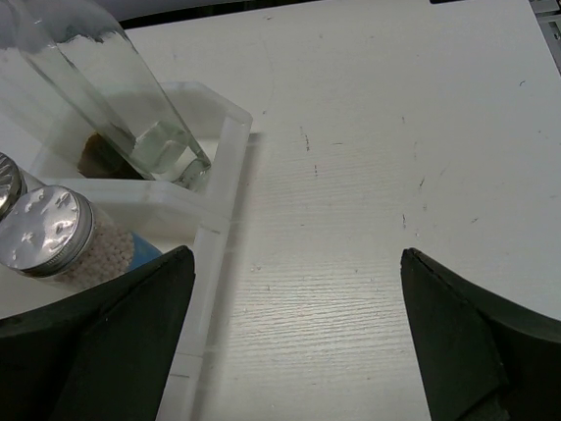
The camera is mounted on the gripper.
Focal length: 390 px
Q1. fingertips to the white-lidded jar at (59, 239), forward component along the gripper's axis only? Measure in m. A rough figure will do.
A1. The white-lidded jar at (59, 239): 0.05 meters.

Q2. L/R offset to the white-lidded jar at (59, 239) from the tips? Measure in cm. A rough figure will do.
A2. Around 15 centimeters left.

